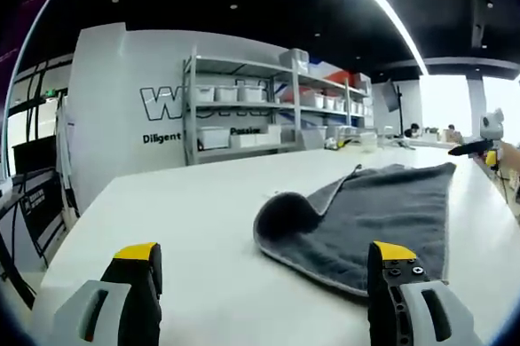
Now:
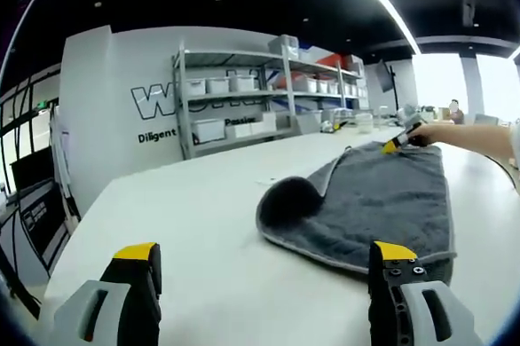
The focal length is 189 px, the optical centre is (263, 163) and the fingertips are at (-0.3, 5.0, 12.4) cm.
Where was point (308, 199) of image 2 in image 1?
[305, 215]
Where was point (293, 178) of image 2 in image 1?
[289, 193]
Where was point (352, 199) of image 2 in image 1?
[351, 219]
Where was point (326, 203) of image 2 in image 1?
[325, 221]
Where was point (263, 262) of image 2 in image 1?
[260, 274]
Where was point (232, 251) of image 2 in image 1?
[229, 259]
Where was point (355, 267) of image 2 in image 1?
[348, 287]
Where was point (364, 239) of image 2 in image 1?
[359, 260]
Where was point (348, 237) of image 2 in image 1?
[344, 257]
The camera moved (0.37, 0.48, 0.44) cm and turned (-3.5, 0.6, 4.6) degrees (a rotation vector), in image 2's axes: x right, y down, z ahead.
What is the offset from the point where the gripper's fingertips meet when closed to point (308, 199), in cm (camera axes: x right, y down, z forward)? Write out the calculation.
In image 1: (305, 215)
Lens distortion: small
With the camera's turn undone = (305, 215) rotated by (3.5, -0.6, -4.6) degrees = (306, 199)
Parallax in x = 306 - 308 = -2 px, too small to triangulate
Depth by eye ~ 25.7 cm
Right of the camera ~ 6.3 cm
Down from the camera ~ 5.1 cm
From the fingertips = (right, down, depth) - fingertips = (6.3, 5.1, 25.7) - (-0.3, 5.0, 12.4) = (6.6, 0.1, 13.3) cm
Between the fingers? no
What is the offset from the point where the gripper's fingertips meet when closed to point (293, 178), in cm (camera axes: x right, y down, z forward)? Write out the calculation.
In image 1: (289, 193)
Lens distortion: small
With the camera's turn undone = (289, 193) rotated by (3.5, -0.6, -4.6) degrees = (289, 179)
Parallax in x = 289 - 293 = -4 px, too small to triangulate
Depth by eye ~ 23.4 cm
Right of the camera = (x - centre x) * depth / focal length = (293 - 263) * 23.4 / 189 = 3.7 cm
Down from the camera = (y - centre y) * depth / focal length = (178 - 163) * 23.4 / 189 = 1.9 cm
From the fingertips = (right, down, depth) - fingertips = (3.7, 1.9, 23.4) - (-0.3, 5.0, 12.4) = (4.0, -3.1, 11.0) cm
Between the fingers? no
